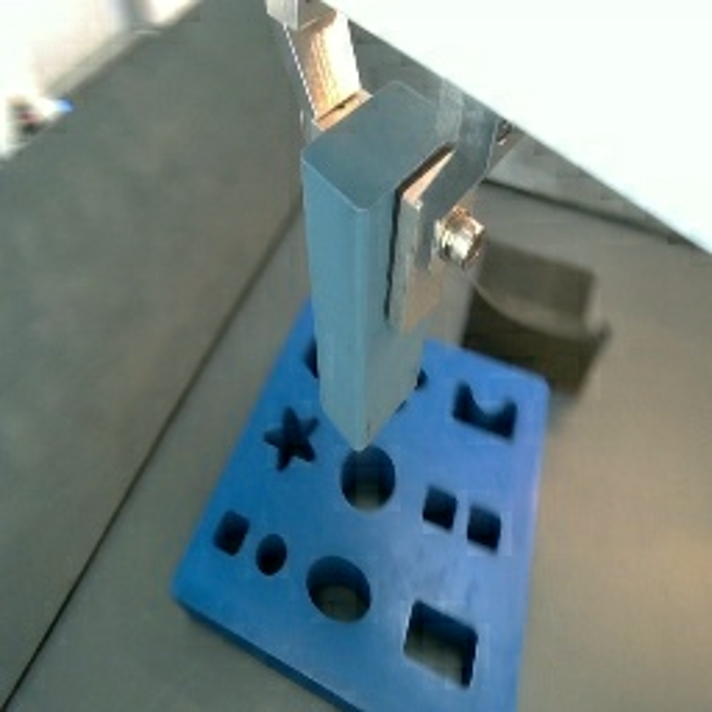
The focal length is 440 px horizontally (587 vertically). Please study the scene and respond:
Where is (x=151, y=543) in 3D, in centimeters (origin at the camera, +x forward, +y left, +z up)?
(36.5, 16.5, -11.7)

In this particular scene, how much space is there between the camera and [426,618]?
0.302m

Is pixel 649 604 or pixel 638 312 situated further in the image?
pixel 638 312

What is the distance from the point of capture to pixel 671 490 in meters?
0.373

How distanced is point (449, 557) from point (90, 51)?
92.5 centimetres

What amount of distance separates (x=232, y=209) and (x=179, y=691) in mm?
362

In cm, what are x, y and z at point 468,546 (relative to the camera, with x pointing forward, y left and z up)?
(30.6, -8.5, -9.9)

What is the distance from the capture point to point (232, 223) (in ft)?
1.638

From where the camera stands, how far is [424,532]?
0.312m

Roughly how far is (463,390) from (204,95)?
36.5 cm

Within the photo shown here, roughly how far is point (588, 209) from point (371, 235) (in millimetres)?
545

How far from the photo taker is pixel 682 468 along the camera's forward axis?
38.2cm

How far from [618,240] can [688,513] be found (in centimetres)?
26.9

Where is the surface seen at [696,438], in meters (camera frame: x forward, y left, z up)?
(0.396, -0.321, -0.055)

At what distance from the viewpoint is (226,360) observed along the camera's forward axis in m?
0.458

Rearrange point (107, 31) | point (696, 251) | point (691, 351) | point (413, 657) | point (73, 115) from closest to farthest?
point (413, 657), point (73, 115), point (691, 351), point (696, 251), point (107, 31)

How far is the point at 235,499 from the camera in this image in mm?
328

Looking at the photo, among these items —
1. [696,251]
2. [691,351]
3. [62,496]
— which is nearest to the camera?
[62,496]

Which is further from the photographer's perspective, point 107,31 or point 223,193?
point 107,31

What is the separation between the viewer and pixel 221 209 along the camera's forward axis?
0.489 meters

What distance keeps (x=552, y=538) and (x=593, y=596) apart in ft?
0.137

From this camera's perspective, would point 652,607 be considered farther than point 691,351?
No

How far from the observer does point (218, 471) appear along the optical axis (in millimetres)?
395
